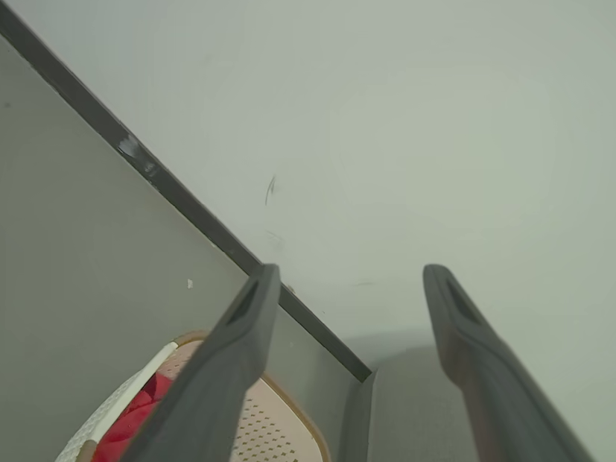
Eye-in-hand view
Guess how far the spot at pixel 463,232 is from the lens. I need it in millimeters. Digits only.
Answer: 589
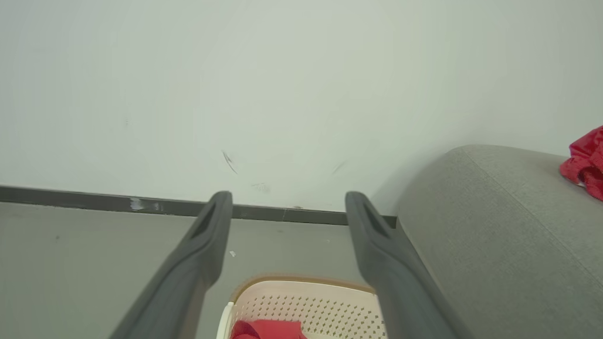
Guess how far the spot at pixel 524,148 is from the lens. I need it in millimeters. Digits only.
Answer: 704
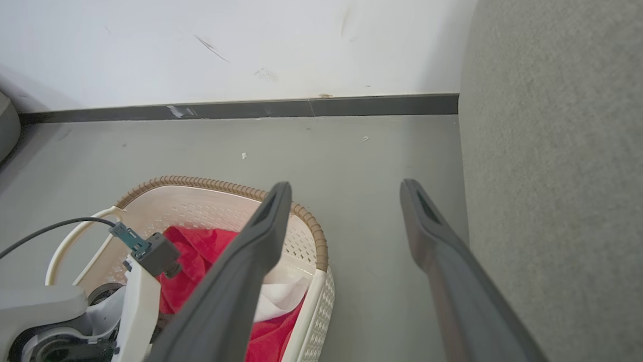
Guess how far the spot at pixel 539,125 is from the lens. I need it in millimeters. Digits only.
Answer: 130
